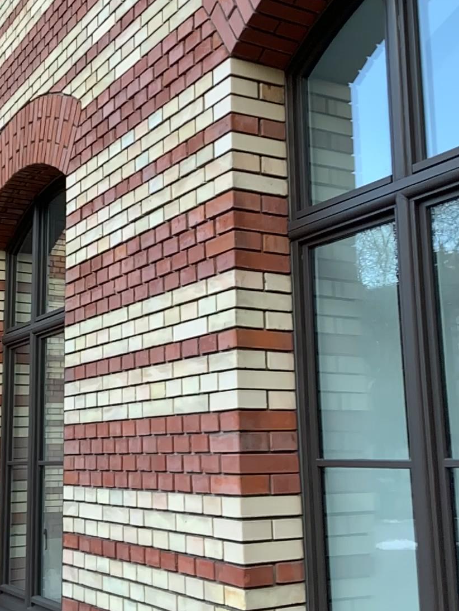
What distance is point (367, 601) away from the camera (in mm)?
3231

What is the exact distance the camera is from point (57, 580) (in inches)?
170

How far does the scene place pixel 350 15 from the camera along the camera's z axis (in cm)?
311

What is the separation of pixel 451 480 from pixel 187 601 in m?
1.12

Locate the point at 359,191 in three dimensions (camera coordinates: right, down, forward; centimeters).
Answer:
(44, -39, 304)

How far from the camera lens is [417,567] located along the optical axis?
2.57 meters

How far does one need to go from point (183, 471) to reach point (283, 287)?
0.79 metres

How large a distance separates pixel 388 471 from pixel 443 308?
34.7 inches

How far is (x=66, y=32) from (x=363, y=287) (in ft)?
7.52

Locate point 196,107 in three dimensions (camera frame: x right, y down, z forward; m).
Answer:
(-0.13, -0.75, 3.35)

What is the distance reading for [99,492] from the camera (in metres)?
3.87

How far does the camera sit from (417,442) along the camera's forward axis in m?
2.57

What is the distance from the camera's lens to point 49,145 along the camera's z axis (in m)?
4.81

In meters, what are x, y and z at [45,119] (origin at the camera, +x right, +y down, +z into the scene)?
(-1.03, -1.04, 4.88)

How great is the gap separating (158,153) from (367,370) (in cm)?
120

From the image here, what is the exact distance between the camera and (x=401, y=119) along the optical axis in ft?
10.7

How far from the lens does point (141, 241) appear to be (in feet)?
12.0

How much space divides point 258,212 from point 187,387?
0.70 meters
